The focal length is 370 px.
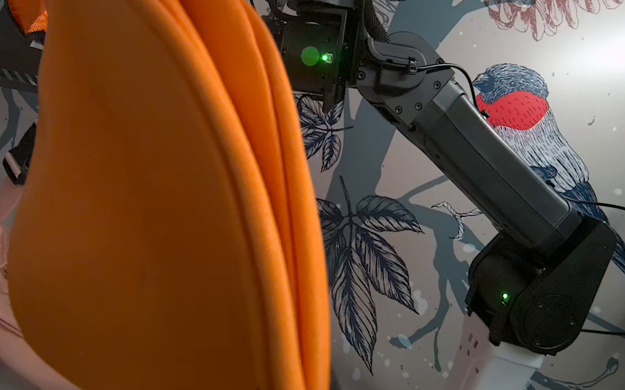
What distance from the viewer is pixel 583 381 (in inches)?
26.19

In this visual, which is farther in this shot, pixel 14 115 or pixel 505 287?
pixel 14 115

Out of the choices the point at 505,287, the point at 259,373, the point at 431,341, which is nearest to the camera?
the point at 259,373

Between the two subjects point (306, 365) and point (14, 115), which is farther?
point (14, 115)

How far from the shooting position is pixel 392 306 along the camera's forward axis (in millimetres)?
755

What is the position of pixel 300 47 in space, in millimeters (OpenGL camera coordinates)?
(-11, 116, -298)

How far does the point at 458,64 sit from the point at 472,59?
0.024 meters

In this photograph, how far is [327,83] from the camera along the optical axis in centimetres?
30.5

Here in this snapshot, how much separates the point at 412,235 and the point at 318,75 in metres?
0.488

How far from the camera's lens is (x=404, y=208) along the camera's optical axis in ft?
2.370

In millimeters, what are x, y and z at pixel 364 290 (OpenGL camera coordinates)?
(103, -177, -773)

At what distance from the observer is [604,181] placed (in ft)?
2.042

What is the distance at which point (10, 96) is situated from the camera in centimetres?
57.6

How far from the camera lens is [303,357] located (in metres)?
0.068

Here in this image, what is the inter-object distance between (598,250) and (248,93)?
37.5 centimetres

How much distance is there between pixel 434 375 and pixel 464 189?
520mm

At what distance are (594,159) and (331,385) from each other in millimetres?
711

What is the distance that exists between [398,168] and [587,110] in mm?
314

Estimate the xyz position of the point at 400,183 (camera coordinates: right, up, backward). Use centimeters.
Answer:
(16.7, 2.4, -72.0)

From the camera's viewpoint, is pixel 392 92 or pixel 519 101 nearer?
pixel 392 92

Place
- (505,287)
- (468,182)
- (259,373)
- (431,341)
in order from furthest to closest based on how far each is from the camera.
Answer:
1. (431,341)
2. (505,287)
3. (468,182)
4. (259,373)

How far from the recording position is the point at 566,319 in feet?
1.148

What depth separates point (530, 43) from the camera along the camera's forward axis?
2.042ft
